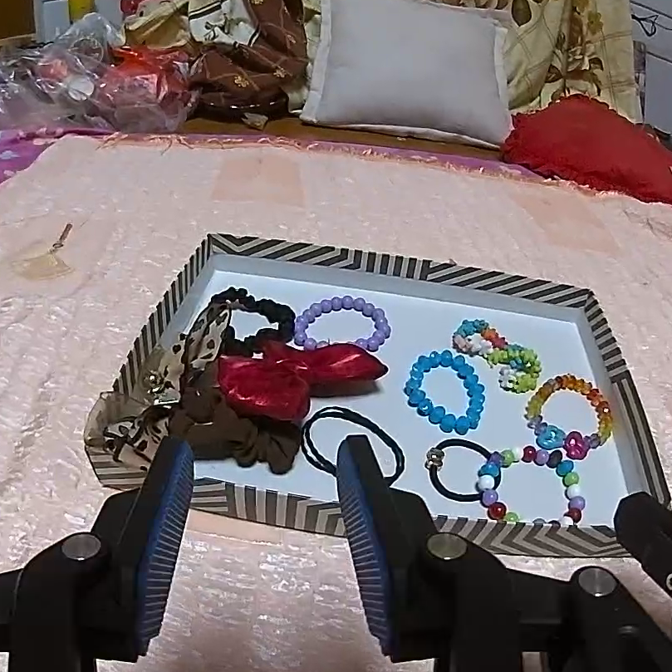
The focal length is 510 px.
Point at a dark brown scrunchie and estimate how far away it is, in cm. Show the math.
Pixel: (204, 419)
Edge pixels: (182, 397), (288, 470)
Apparent span = sqrt((288 - 182)**2 + (470 - 397)**2) = 129 px
Real span ~ 7.3 cm
Distance from the camera = focal length * real span / apparent span = 510 * 7.3 / 129 = 28.9 cm
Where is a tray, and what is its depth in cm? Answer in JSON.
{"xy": [425, 299], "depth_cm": 40.4}
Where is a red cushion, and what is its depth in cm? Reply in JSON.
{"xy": [578, 138], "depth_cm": 68.9}
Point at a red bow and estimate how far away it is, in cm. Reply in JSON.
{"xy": [268, 385], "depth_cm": 28.3}
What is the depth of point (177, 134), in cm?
72.4
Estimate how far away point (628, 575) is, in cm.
21.1
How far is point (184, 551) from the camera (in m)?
0.241
